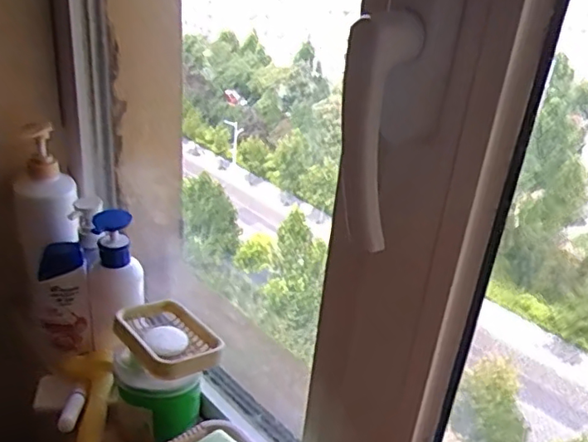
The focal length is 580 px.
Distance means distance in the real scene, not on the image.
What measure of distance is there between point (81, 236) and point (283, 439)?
351mm

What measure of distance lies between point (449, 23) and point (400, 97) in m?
0.046

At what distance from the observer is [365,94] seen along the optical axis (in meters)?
0.297

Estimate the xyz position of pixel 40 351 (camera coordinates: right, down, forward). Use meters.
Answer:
(-0.320, 0.165, 0.732)

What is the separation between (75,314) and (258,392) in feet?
0.835

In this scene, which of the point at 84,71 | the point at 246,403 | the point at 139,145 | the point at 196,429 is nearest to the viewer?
the point at 196,429

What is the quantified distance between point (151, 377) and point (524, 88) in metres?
0.445

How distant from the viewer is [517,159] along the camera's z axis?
34.3cm

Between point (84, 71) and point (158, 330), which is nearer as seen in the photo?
point (158, 330)

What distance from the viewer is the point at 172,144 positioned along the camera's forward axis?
3.398 ft

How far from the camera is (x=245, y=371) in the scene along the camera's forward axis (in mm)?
619

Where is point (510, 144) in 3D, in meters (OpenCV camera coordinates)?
(0.123, -0.044, 0.331)

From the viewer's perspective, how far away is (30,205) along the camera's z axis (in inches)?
28.44

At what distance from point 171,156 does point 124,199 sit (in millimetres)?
178

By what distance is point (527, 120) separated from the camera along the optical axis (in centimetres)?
33.2

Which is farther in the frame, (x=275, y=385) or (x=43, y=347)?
(x=43, y=347)

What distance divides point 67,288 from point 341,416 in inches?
14.12

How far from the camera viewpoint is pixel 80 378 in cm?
68.9

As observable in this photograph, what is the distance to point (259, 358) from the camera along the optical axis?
1.990 ft

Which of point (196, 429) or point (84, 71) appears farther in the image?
point (84, 71)

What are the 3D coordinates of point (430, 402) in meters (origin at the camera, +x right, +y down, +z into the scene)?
(0.099, 0.131, 0.420)

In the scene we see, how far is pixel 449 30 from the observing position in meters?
0.311

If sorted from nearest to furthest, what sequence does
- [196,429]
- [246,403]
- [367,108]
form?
1. [367,108]
2. [196,429]
3. [246,403]
